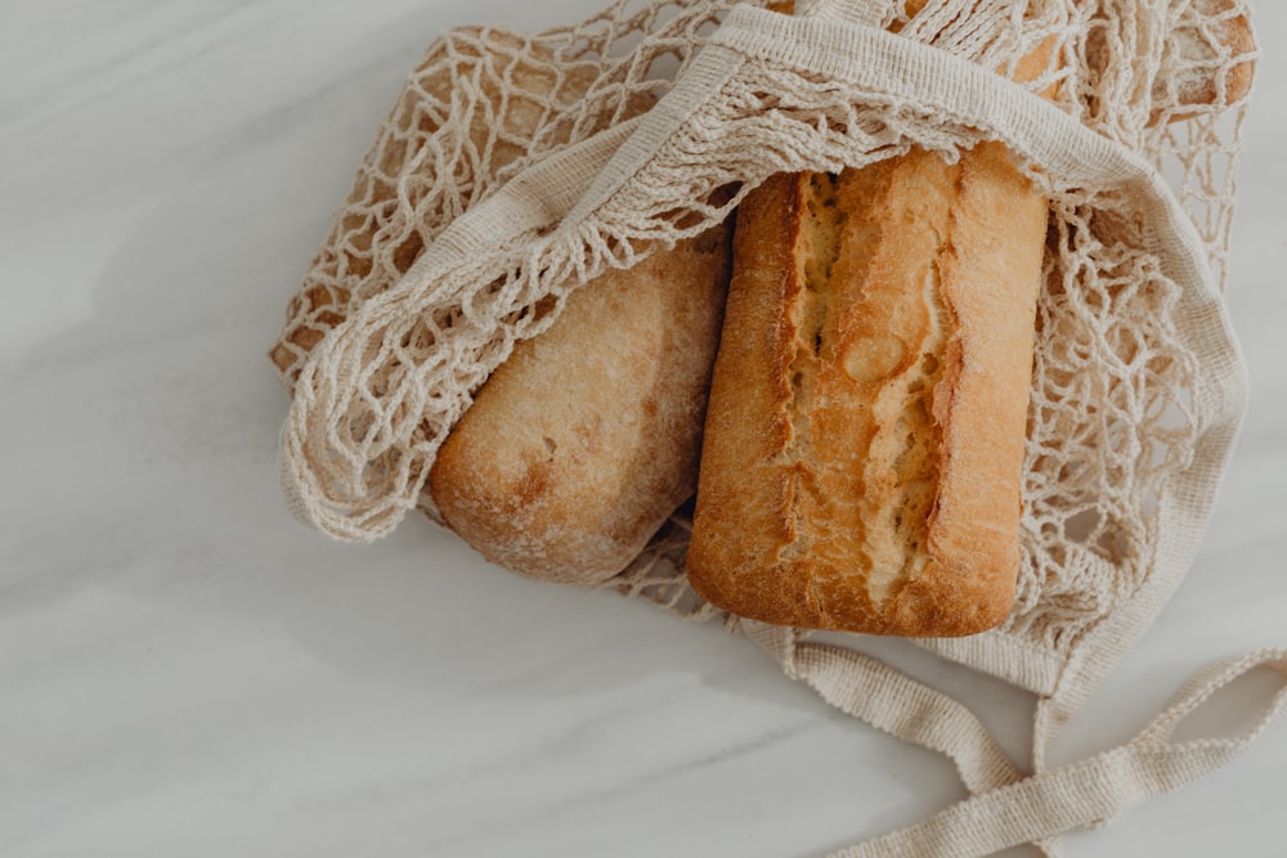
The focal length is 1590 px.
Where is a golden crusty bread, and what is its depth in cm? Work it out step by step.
Position in the image: (873, 399)
Opposite edges: (830, 627), (919, 152)
Size in the image = √((919 - 830)² + (627 - 152)²) = 483 px
Physical size ≈ 16.0 cm
Depth = focal length · physical size / size in the image = 1590 · 16.0 / 483 = 52.7 cm
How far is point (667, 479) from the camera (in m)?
0.568
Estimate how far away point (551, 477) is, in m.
0.551
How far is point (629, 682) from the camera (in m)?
0.643
